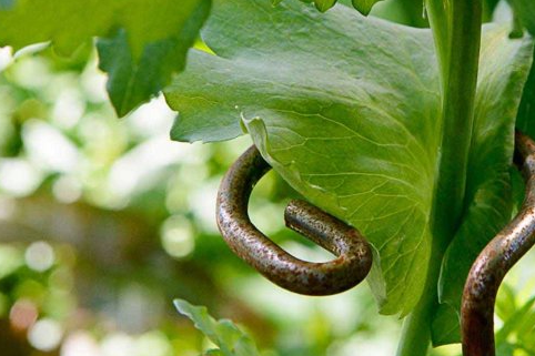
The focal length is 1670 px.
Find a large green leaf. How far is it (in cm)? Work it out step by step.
Position in the image: (343, 114)
Edge pixels: (203, 34), (490, 184)
Apparent span = sqrt((490 - 203)^2 + (184 - 34)^2) = 324 px
Physical span ≈ 10.3 cm
Distance from the camera = focal length * physical span / apparent span = 1670 * 10.3 / 324 = 53.1 cm
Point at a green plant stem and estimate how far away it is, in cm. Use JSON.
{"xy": [443, 181], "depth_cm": 52.1}
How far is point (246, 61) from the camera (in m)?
0.542
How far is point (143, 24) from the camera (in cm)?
41.4
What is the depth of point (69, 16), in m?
0.417
